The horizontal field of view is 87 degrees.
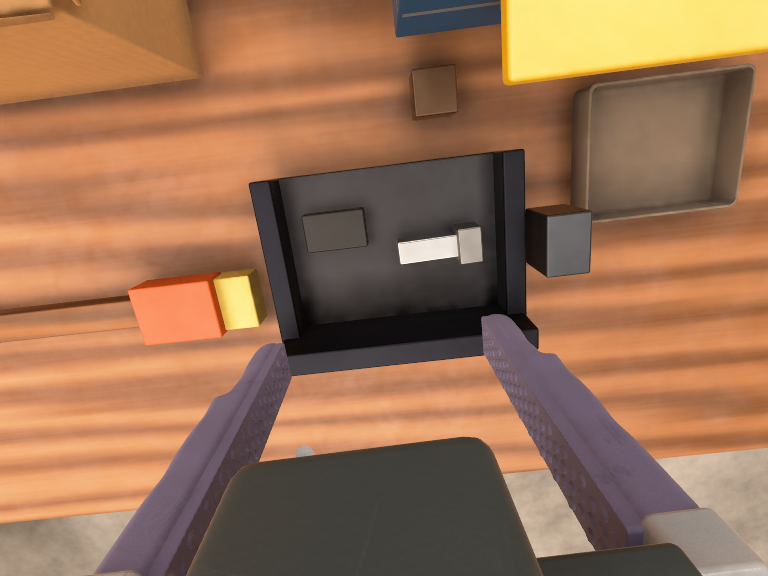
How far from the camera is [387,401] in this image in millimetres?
475

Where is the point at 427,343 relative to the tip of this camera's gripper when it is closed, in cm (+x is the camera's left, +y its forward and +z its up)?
(-3.6, 16.4, -2.1)

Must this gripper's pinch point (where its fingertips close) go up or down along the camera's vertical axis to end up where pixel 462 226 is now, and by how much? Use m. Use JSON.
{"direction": "up", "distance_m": 0.078}

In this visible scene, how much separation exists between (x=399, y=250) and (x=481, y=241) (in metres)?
0.070

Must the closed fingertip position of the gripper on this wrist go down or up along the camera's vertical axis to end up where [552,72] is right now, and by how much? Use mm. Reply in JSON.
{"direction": "up", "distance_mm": 154}

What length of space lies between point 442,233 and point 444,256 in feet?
0.071

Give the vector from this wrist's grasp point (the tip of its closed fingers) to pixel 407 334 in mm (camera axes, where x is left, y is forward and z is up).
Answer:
(-20, 180, -15)

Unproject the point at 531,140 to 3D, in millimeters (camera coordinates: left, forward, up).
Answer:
(-142, 387, 142)

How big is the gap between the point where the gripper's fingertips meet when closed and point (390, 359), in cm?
17.2

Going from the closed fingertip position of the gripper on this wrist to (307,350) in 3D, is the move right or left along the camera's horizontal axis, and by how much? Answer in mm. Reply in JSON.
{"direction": "left", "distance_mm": 65}

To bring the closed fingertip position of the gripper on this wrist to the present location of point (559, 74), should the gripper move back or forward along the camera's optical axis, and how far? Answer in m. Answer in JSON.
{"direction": "forward", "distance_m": 0.077}

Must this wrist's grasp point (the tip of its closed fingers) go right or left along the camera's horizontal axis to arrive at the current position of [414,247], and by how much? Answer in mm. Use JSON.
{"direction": "right", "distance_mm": 26}

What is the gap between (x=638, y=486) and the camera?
0.246 ft

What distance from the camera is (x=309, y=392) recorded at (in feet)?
1.544

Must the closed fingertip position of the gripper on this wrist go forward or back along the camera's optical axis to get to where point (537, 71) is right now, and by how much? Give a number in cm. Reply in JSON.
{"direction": "forward", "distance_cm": 7.5}

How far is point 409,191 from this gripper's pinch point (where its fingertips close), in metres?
0.222

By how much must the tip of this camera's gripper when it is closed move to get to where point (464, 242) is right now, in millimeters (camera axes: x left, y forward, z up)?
(-68, 177, 63)

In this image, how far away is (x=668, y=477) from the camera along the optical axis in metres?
0.077

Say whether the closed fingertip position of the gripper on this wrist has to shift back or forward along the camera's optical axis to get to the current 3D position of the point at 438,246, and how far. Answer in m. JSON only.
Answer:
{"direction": "forward", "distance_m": 0.185}

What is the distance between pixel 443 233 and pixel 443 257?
0.022 m
